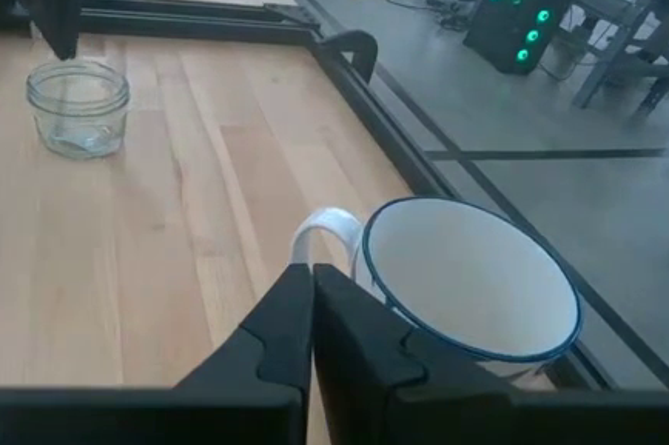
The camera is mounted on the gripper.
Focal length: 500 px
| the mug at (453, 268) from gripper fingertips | 5 inches |
